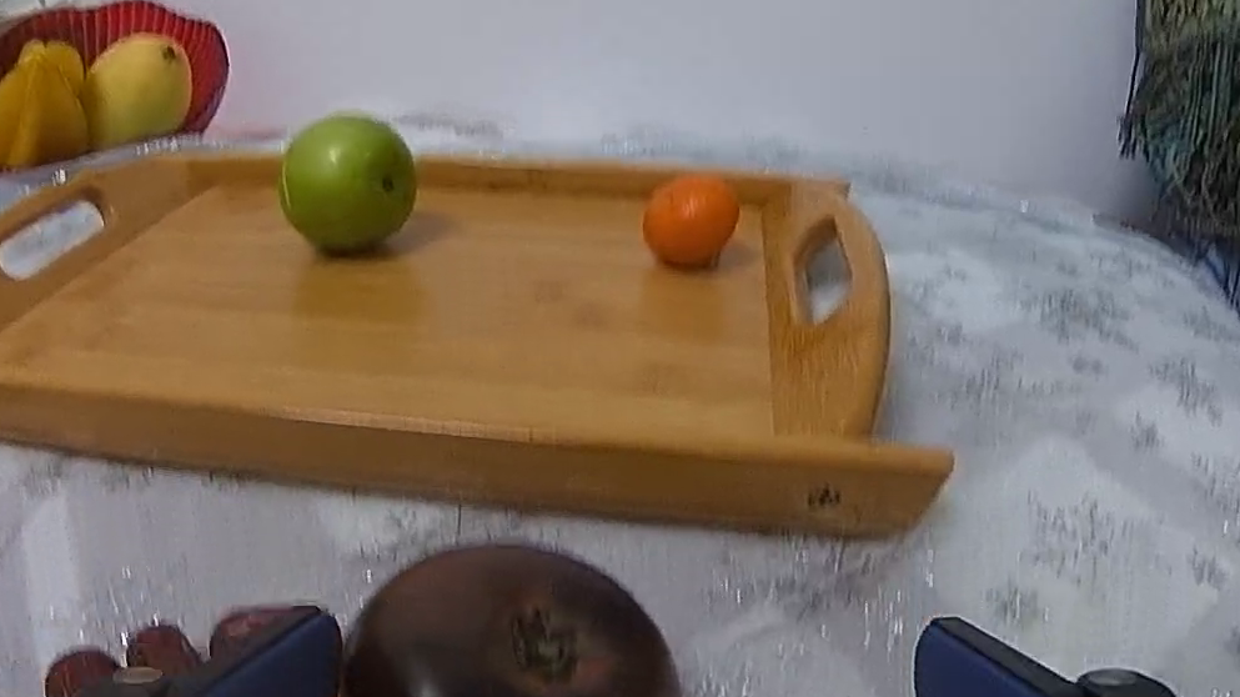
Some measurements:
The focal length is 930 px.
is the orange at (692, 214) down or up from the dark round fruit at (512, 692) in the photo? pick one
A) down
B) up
B
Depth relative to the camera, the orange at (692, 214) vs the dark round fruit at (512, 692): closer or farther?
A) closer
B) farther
B
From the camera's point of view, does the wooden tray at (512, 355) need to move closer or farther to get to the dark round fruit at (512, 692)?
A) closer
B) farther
A
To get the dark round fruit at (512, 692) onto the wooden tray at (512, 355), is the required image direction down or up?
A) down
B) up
B
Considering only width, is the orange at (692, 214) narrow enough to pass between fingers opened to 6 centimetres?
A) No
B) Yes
B
